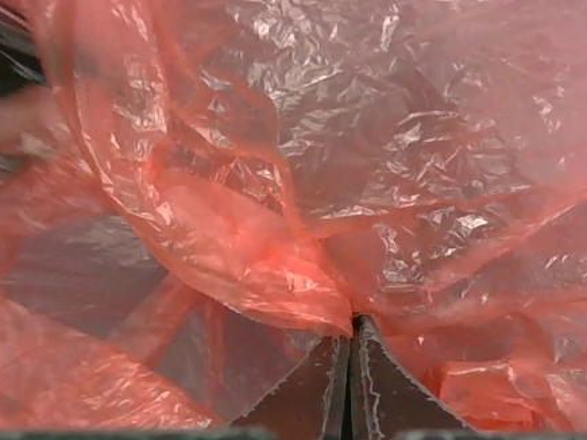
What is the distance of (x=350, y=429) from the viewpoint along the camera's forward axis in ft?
0.246

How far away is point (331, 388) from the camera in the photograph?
9.2 cm

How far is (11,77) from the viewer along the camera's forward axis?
148 mm

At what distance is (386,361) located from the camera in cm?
10.4

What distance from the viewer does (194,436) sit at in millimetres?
33

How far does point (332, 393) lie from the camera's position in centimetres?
9.0

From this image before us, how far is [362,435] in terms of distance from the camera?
72 millimetres
